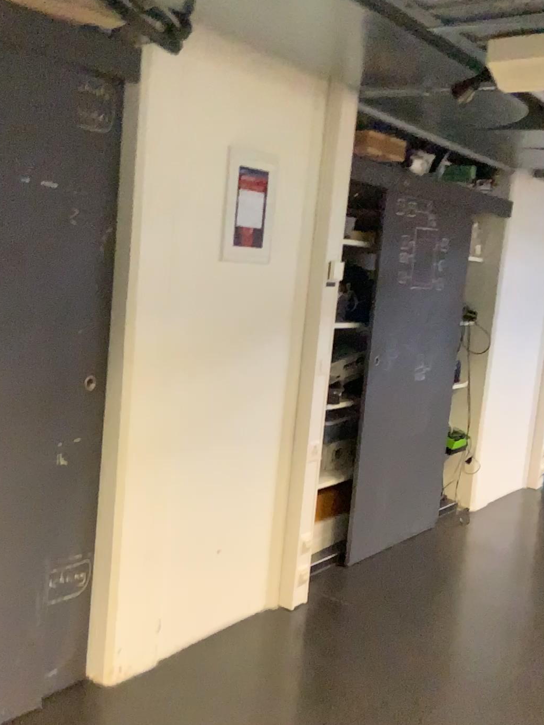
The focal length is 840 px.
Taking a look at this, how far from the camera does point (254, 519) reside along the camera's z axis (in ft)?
11.5

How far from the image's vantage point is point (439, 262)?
4.49 metres

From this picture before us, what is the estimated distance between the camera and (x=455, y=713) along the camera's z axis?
9.61ft

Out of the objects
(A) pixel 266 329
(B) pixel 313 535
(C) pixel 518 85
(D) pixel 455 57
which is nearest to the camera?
(C) pixel 518 85

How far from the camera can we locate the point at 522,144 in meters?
4.13

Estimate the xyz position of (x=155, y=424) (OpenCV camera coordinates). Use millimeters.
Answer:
(-405, 216, 2903)

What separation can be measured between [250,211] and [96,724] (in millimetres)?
1870

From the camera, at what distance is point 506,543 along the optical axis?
5.03 m

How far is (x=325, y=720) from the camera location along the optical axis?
280 centimetres

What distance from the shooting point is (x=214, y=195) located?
3006 millimetres

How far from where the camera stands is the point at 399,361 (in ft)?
14.7

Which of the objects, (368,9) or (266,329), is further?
(266,329)

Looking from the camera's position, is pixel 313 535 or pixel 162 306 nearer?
pixel 162 306

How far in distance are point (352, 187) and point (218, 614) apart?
2.07 m

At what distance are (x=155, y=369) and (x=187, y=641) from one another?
1.12m

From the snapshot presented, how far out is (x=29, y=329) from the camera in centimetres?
245

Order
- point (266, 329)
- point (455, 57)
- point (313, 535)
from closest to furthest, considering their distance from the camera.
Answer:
point (455, 57) → point (266, 329) → point (313, 535)

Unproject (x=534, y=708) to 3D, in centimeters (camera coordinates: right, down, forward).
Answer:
(93, 123, 301)

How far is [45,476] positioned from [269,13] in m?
1.59

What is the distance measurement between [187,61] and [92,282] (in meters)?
0.81

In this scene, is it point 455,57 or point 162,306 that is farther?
point 162,306

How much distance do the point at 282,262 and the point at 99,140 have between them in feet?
3.38

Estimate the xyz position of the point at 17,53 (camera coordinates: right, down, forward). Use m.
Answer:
(-0.70, -0.85, 2.29)
